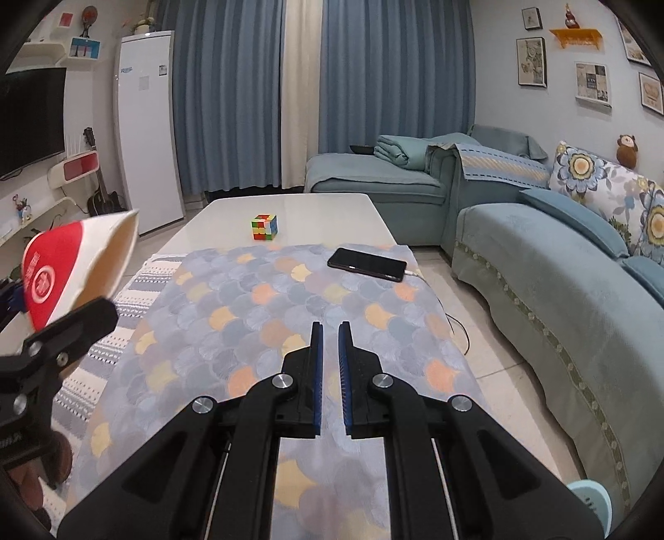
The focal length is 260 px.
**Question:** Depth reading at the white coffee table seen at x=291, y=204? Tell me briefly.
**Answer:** 94.8 cm from the camera.

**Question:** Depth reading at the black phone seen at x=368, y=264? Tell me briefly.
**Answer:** 54.4 cm from the camera.

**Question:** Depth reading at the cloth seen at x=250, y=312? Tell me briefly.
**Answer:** 42.2 cm from the camera.

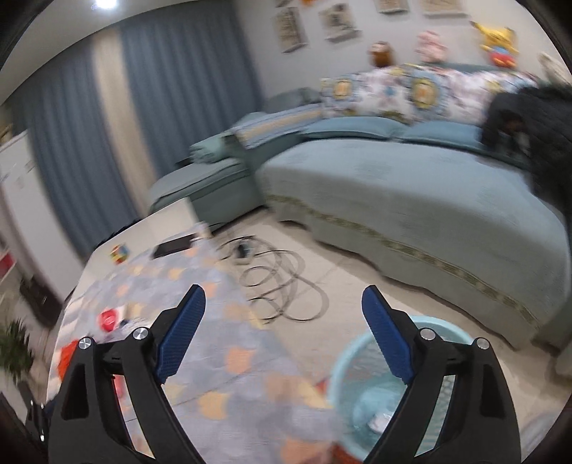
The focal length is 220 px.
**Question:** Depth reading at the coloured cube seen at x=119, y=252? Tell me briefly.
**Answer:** 68.3 cm from the camera.

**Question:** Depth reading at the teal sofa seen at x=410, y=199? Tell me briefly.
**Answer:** 55.7 cm from the camera.

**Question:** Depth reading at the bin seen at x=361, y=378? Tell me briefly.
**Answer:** 35.8 cm from the camera.

